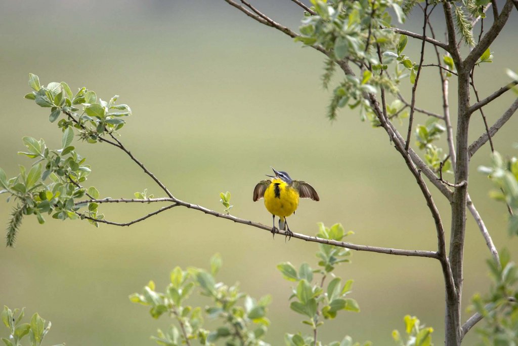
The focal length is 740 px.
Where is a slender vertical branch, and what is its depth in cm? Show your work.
Pixel: (445, 105)
Edge pixels: (429, 21), (454, 171)
Size in pixels = sqrt((454 - 429)^2 + (171 - 21)^2) = 152 px
True size ≈ 22.7 cm
Distance = focal length * true size / size in pixels = 740 * 22.7 / 152 = 110.5 cm
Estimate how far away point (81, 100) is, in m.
0.886
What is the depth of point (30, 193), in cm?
80.6
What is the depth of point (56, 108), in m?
0.878
